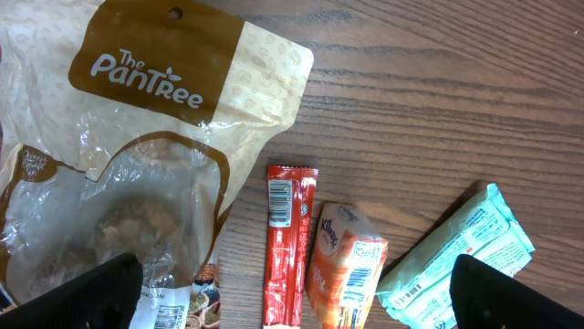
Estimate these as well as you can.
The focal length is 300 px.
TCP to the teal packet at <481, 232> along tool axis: 10.8 centimetres
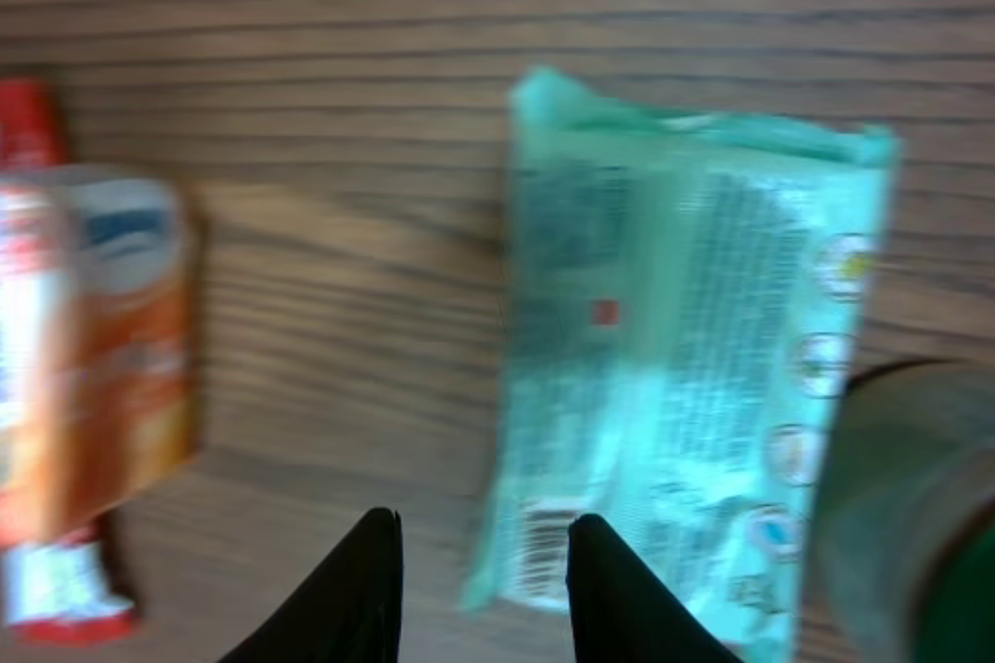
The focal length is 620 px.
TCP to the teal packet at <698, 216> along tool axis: 4.5 centimetres
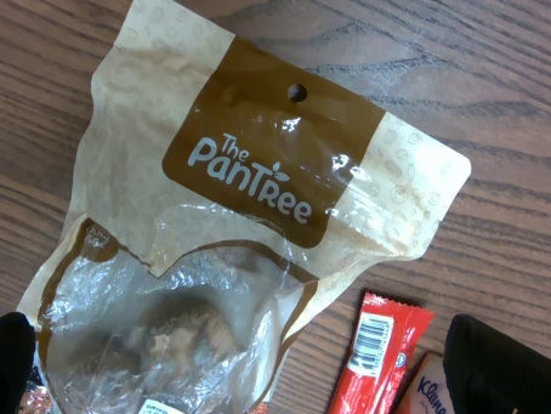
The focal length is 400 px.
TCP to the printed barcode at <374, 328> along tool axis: 7.1 centimetres
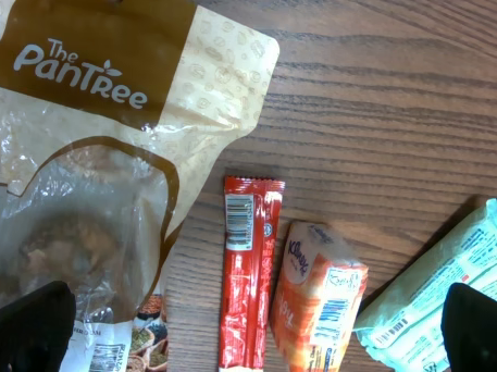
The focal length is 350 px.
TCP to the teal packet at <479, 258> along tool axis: 10.8 centimetres
